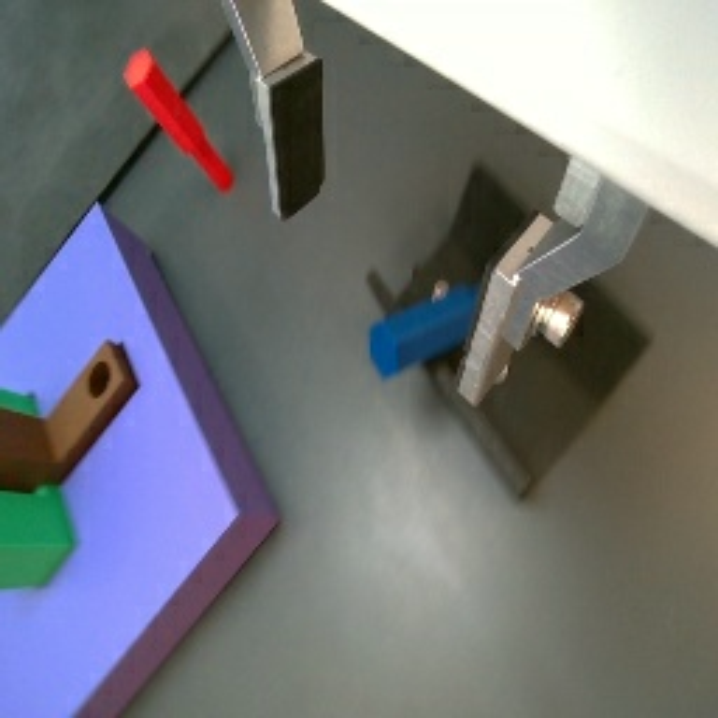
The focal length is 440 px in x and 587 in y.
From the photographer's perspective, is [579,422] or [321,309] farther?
[321,309]

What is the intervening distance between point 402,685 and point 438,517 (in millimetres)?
73

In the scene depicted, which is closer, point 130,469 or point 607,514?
point 607,514

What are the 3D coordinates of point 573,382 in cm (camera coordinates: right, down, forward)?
(12.4, 0.9, 24.4)

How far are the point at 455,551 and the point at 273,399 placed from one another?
0.144 meters

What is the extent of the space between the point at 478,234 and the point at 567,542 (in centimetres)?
14.2

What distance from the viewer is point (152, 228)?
0.391 m

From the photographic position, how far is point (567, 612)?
22.7 cm

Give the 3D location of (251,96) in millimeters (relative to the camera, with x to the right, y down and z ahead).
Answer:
(-88, -176, 385)

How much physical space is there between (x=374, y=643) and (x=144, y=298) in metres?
0.230

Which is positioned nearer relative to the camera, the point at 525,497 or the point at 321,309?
the point at 525,497

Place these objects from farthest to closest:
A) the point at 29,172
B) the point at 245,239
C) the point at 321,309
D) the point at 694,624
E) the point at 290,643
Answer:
1. the point at 29,172
2. the point at 245,239
3. the point at 321,309
4. the point at 290,643
5. the point at 694,624

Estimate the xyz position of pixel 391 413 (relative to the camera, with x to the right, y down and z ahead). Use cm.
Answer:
(2.6, 2.5, 28.2)

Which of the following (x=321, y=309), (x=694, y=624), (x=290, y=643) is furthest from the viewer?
(x=321, y=309)

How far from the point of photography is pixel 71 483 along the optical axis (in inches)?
11.29

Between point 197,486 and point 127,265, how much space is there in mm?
145

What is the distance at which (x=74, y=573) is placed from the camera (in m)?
0.270

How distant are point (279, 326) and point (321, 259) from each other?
0.159 ft

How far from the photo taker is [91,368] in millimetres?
289

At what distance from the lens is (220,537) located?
9.57 inches

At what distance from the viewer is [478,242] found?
27.1cm

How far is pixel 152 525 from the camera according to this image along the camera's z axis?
25.9 cm

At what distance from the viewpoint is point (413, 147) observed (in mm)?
319
